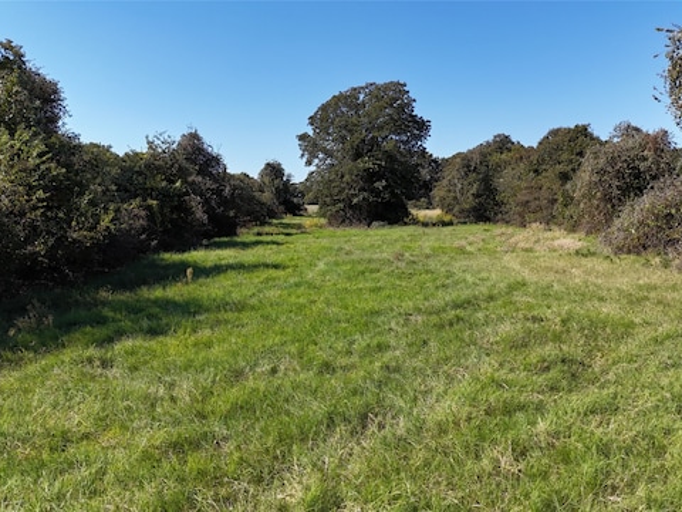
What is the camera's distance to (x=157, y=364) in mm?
4891

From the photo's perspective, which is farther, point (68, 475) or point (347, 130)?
point (347, 130)

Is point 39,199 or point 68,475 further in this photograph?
point 39,199

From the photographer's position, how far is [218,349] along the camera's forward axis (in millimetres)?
5299

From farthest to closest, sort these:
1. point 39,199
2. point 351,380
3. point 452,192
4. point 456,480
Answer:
point 452,192 > point 39,199 > point 351,380 > point 456,480

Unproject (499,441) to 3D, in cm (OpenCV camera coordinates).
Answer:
(108, 126, 307)

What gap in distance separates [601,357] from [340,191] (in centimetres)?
2779

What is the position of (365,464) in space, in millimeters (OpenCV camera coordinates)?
(163, 1317, 2914)

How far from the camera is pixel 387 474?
2820 mm

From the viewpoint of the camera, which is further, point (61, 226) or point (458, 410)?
point (61, 226)

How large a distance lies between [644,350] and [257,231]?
71.9 feet

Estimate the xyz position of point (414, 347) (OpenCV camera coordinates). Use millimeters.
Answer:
(828, 1025, 5112)

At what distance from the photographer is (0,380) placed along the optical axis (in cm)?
466

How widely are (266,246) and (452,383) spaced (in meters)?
13.0

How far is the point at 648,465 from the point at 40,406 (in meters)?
4.59

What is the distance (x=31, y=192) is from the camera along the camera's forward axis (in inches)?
371

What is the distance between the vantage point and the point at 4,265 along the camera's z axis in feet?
26.9

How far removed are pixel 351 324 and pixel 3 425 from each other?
11.9 feet

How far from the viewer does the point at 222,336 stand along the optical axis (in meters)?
5.81

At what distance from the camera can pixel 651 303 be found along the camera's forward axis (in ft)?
21.5

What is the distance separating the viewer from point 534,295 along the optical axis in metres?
7.43

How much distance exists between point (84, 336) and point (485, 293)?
19.1 ft

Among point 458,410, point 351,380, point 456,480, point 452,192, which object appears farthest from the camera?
point 452,192
